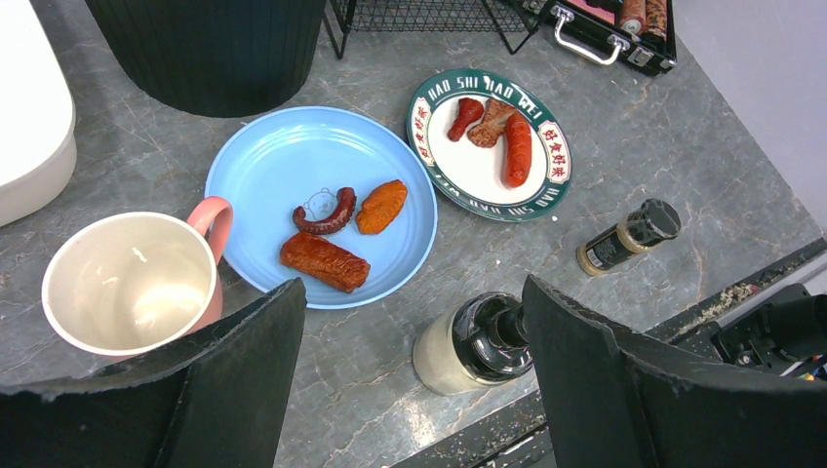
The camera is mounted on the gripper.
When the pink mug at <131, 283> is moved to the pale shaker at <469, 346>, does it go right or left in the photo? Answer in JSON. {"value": "right"}
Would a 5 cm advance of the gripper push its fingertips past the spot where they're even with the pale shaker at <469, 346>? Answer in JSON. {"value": true}
